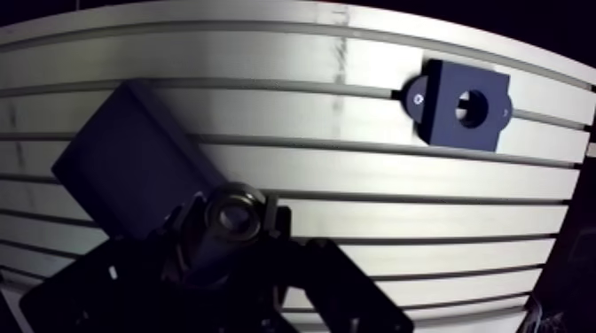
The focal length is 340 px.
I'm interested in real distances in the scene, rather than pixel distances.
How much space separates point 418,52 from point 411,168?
0.11 metres

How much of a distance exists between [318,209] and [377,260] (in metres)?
0.09

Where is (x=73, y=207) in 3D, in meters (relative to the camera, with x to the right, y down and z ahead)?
(-0.245, 0.035, 0.318)

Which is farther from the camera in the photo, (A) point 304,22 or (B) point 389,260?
(B) point 389,260

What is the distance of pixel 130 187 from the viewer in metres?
0.30

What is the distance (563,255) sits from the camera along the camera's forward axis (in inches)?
63.12

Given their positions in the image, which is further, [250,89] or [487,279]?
[487,279]

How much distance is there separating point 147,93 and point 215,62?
0.06 m

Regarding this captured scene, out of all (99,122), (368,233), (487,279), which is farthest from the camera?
(487,279)

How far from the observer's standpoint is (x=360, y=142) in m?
0.31

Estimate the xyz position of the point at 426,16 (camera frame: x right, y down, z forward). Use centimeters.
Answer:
(11.6, -14.1, 26.0)

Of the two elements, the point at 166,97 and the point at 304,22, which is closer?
the point at 304,22

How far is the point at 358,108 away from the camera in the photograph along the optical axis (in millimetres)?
289

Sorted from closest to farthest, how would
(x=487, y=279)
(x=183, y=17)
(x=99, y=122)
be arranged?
(x=183, y=17), (x=99, y=122), (x=487, y=279)

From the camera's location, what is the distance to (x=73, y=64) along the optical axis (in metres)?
0.26

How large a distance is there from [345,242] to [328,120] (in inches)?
5.16

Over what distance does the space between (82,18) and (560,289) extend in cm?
266.3

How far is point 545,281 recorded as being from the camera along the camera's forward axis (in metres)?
1.66

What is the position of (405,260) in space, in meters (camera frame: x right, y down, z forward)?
(0.123, 0.094, 0.354)

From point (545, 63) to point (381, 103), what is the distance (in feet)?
0.64

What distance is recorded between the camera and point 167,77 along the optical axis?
0.27 metres

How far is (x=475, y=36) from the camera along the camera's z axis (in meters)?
0.26

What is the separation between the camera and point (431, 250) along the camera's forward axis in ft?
1.15
